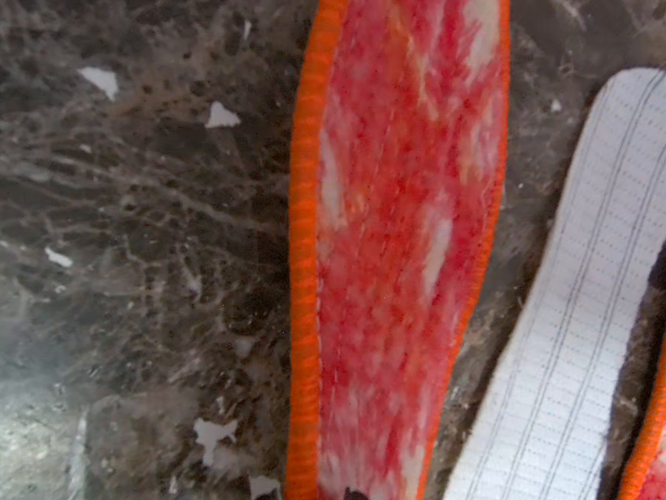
Q1. What's the distance from my viewpoint to the red insole seen at x=409, y=174?
A1. about 4.6 inches

Q2. what is distance of the surface at x=360, y=375 to the camera
A2. about 4.3 inches

Q3. Tell me if the surface at x=103, y=481 is beyond 2 inches from the camera.
A3. yes

Q4. What is the Euclidean distance between the surface at x=530, y=210 and the surface at x=527, y=277?
A4. about 0.8 inches

Q5. Estimate how far from the lens the surface at x=530, y=210 is.
A5. about 5.9 inches

